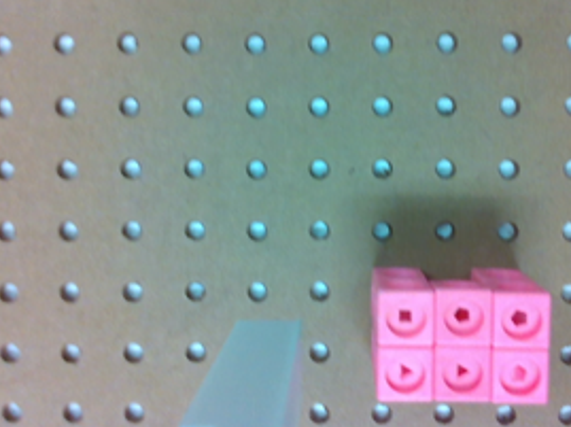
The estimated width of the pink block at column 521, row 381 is 2 cm.
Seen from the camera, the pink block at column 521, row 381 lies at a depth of 22 cm.
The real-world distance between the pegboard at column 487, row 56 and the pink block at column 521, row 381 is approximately 12 cm.
